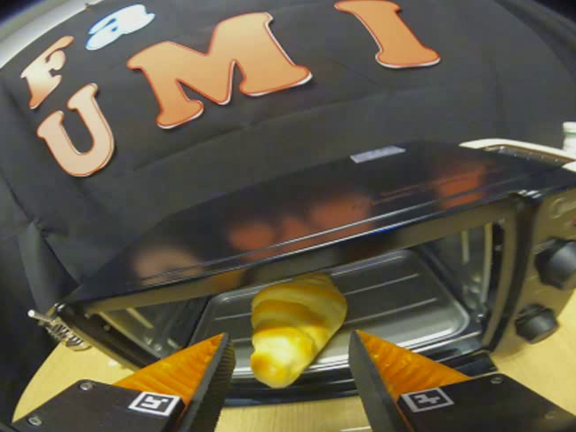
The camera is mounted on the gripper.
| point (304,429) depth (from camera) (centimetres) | 14.5 |
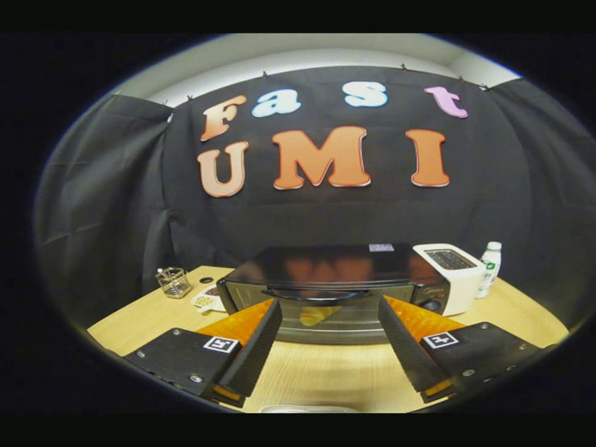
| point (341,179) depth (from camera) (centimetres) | 73.6 |
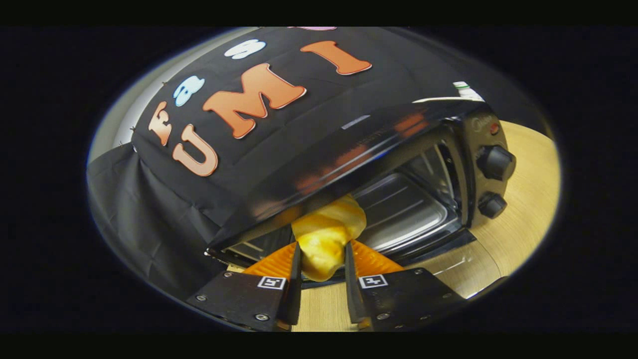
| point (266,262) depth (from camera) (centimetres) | 9.8 |
